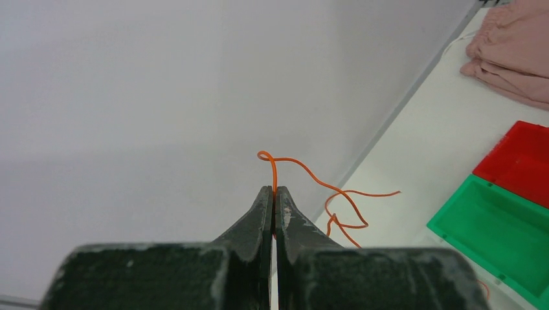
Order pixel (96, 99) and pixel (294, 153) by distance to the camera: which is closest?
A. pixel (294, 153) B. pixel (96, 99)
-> B
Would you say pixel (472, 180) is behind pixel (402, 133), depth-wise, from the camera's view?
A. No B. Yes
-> A
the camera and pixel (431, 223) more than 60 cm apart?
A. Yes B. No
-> B
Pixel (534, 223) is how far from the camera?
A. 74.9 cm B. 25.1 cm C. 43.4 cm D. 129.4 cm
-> C
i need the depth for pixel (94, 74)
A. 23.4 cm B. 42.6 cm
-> B
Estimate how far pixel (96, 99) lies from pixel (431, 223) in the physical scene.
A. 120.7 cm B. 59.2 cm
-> B
